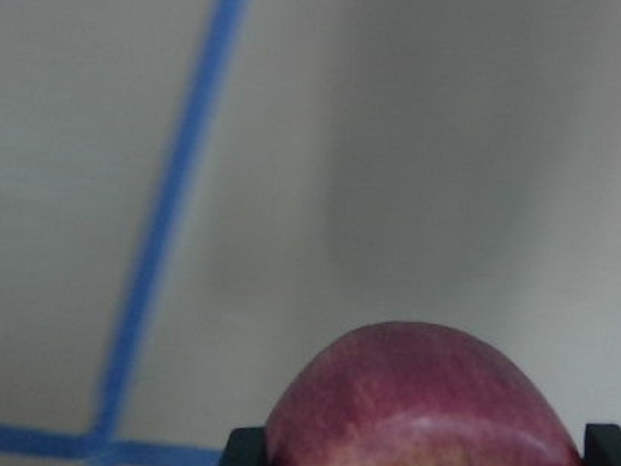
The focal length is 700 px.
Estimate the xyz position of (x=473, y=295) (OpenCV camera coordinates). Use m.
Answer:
(0.068, 0.026, 0.288)

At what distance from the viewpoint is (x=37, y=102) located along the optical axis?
23.8 cm

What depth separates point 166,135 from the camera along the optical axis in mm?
249

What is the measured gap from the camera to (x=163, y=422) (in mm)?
267

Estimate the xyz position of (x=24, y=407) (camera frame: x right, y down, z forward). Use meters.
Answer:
(-0.098, 0.060, 0.254)

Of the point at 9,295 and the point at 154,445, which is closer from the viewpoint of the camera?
the point at 9,295

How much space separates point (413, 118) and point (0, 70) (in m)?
0.145

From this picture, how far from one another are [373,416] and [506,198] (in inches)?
6.70

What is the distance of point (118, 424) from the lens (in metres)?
0.263

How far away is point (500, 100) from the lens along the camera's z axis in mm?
276

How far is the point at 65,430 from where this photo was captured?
0.848 ft

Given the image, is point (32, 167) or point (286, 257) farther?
point (286, 257)

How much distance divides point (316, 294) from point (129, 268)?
69mm

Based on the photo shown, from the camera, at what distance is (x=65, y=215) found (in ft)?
0.809

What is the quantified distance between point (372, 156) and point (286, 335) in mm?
76

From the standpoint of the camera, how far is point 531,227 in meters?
0.289

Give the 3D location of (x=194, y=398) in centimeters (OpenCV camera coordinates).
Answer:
(-4.3, 6.1, 26.8)

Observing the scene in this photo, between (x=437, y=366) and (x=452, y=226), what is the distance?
14.2 centimetres

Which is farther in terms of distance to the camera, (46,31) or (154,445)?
(154,445)

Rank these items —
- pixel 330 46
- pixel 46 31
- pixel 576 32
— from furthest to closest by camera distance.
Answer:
pixel 576 32 > pixel 330 46 > pixel 46 31

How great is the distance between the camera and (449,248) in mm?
282

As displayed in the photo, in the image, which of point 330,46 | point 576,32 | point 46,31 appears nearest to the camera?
point 46,31

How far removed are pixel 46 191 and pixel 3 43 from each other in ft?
0.163
